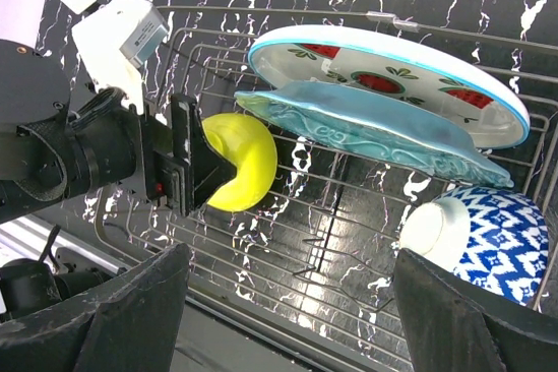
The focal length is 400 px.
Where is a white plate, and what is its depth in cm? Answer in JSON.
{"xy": [293, 57], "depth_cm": 29.4}
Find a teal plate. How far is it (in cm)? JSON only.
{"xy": [372, 125], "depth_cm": 20.3}
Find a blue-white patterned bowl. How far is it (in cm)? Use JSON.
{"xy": [485, 234], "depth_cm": 25.8}
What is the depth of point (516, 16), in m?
0.358
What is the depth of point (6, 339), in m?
0.065
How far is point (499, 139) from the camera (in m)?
0.293
